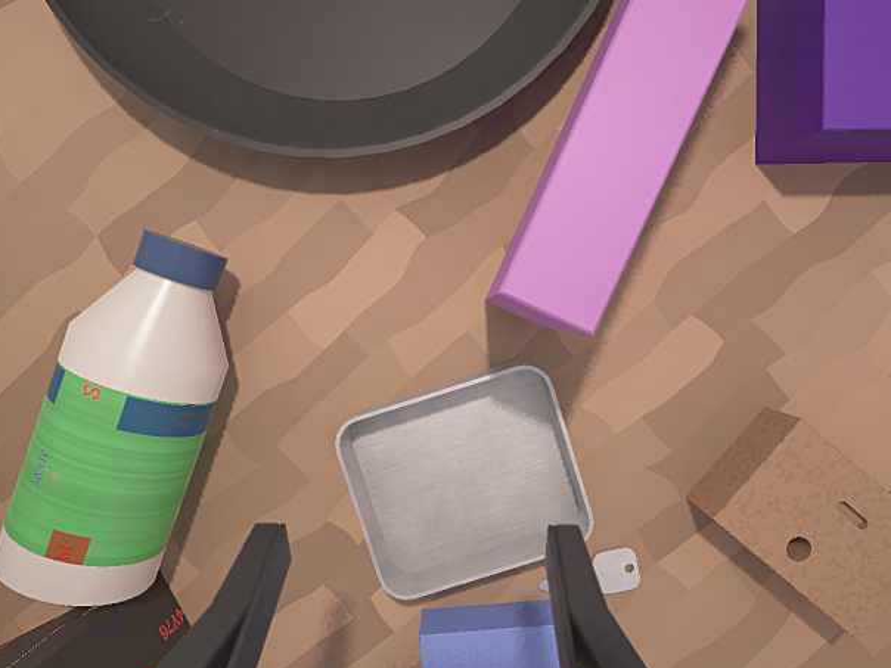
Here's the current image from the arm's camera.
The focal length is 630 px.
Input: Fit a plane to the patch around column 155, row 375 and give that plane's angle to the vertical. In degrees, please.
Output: 58
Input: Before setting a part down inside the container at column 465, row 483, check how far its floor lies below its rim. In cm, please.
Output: 2.3
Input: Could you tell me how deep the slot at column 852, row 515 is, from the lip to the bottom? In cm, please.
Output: 0.4
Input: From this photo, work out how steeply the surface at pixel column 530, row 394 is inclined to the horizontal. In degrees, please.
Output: 0
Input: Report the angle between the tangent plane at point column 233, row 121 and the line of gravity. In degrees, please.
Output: 44
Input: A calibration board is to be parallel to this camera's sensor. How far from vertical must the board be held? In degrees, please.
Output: 88
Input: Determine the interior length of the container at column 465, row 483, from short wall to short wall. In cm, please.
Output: 8.4
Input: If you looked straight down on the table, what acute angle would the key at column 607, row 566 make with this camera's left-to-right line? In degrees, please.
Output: 12
